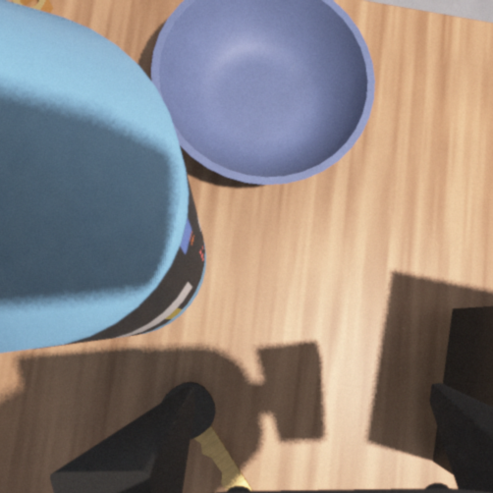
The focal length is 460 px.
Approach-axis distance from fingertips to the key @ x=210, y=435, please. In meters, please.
About 0.035 meters
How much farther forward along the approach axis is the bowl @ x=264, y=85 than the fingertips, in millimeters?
About 106 millimeters
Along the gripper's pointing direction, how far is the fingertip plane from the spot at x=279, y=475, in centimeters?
About 3.2 centimeters
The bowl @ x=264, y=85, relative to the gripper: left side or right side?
Left
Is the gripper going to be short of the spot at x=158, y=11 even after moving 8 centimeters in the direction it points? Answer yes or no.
Yes
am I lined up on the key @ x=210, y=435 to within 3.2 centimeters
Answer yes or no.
No
